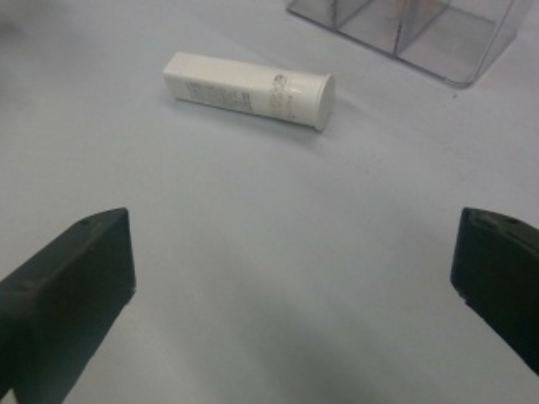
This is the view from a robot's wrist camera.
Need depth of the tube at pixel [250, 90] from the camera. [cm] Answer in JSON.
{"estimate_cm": 17.9}
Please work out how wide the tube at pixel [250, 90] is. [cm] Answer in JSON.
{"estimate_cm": 2.5}
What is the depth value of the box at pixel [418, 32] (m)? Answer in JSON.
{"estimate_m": 0.201}
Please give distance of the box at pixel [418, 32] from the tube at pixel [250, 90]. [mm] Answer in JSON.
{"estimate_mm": 102}
